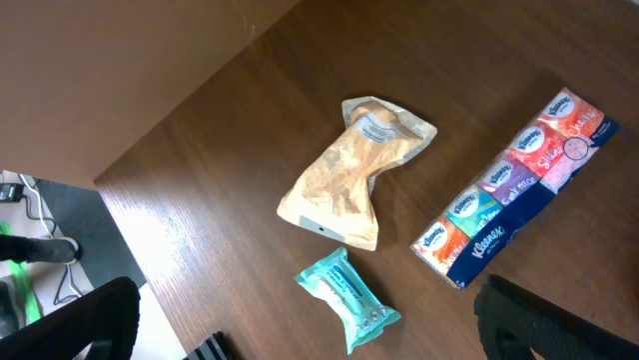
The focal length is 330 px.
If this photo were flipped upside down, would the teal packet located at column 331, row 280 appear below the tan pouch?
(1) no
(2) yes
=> (1) no
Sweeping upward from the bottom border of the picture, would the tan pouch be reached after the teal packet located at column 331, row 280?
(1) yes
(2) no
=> (1) yes
